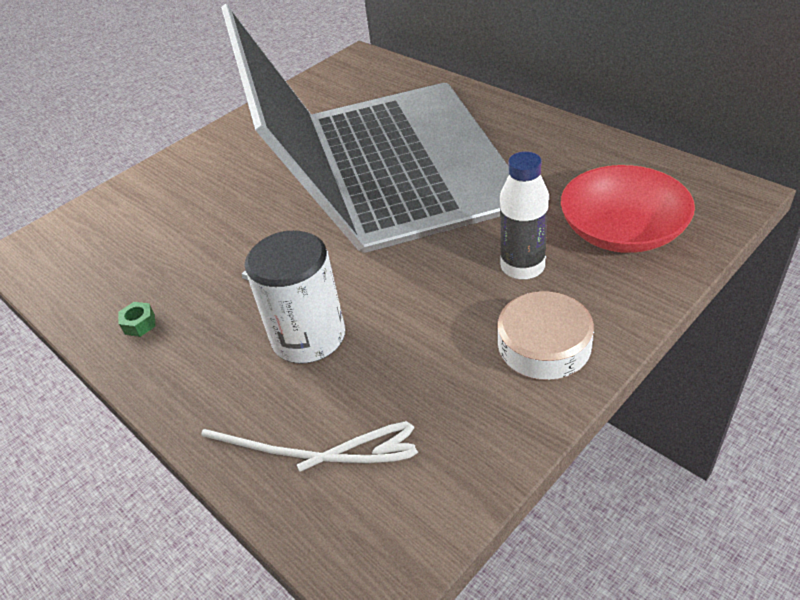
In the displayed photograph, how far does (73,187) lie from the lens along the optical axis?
2131mm

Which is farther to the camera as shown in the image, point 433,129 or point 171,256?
point 433,129

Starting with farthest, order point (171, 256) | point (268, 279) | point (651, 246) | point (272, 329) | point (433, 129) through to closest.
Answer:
point (433, 129) > point (171, 256) > point (651, 246) > point (272, 329) > point (268, 279)

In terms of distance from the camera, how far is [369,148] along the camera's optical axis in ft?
3.020

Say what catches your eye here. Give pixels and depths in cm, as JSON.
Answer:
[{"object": "nut", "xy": [137, 319], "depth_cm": 73.4}]

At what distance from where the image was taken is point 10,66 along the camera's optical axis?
2.780 m

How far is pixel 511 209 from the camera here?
68.5 cm

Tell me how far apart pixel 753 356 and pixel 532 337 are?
0.554m

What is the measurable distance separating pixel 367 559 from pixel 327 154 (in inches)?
21.32

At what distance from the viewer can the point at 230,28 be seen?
0.820m

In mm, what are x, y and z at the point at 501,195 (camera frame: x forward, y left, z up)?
(694, -98, 101)

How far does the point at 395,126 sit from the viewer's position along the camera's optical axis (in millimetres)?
951

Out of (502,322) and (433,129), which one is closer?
(502,322)

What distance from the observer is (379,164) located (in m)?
0.893

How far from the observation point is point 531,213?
682mm

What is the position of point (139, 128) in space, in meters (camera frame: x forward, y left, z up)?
(2.338, 0.845, 0.556)

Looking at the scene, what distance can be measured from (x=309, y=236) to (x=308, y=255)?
0.086ft

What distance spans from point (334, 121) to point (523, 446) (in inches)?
21.94
